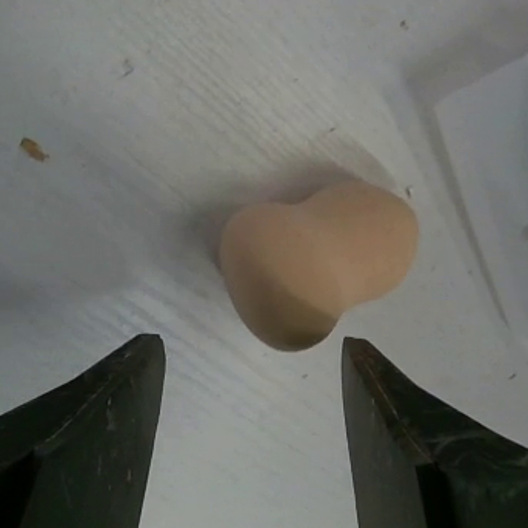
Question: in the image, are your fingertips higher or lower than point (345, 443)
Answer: Higher

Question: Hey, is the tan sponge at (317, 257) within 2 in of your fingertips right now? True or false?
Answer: True

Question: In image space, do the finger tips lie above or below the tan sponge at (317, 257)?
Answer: Below

